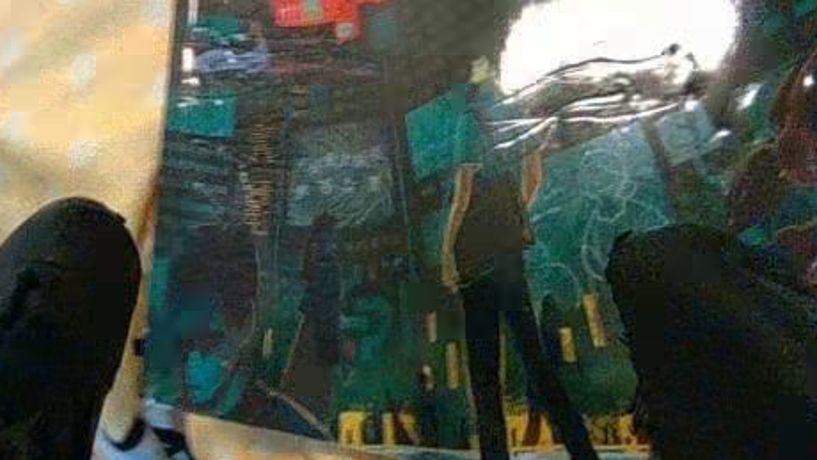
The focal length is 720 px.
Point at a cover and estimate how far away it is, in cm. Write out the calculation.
Pixel: (498, 9)
Opposite edges: (166, 141), (816, 141)
Size in the image = 816 - 166 = 650 px
Actual size ≈ 13.6 cm
Distance = focal length * actual size / size in the image = 720 * 13.6 / 650 = 15.1 cm
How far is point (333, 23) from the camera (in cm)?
16.2
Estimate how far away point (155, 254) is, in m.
0.181
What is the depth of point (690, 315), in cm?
8.1
